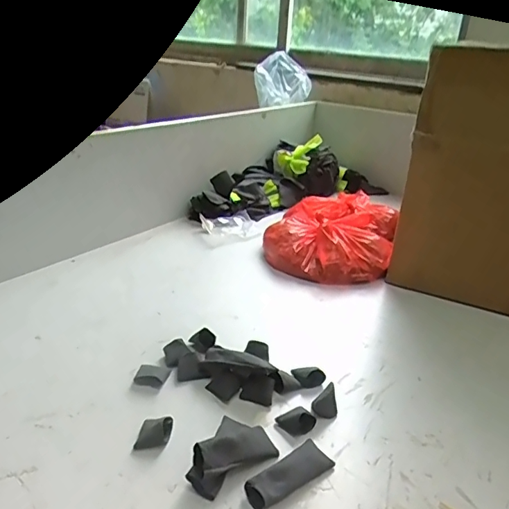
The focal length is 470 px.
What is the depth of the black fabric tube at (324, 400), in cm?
61.2
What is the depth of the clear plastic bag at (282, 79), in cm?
143.3
